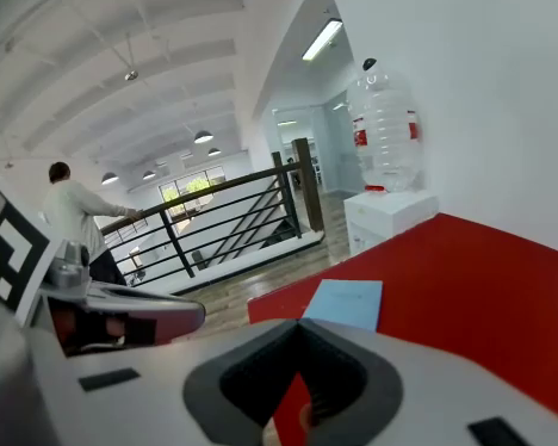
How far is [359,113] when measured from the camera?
1.843 ft

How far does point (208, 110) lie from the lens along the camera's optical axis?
187.97 inches

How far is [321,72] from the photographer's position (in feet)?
11.698

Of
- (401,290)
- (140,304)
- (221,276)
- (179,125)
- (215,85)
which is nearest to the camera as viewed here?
(140,304)

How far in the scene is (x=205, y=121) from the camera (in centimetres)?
492.1

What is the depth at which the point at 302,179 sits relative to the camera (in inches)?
83.82

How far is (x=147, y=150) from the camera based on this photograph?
15.733 feet

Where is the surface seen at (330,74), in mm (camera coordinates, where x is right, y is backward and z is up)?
(1169, -3540, 3605)

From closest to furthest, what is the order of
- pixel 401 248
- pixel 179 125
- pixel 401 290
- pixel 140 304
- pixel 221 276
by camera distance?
pixel 140 304 → pixel 401 290 → pixel 401 248 → pixel 221 276 → pixel 179 125

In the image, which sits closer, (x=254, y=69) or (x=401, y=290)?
(x=401, y=290)

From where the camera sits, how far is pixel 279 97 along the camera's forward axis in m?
3.954

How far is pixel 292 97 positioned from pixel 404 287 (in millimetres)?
4970

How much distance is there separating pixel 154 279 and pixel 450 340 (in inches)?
114.06

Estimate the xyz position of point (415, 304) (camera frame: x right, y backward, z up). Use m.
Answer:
(0.272, -0.281, -0.164)

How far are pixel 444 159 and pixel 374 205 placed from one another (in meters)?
0.327

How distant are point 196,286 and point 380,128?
7.379ft

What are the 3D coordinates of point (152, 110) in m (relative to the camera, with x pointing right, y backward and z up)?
(-3.431, -3.903, 3.009)

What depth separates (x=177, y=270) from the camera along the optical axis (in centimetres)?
210.7

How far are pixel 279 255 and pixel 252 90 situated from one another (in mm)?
2864

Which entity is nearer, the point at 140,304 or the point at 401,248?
the point at 140,304

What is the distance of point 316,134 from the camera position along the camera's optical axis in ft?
14.605

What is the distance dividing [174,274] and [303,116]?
15.474ft

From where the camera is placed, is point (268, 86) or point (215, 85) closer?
point (268, 86)
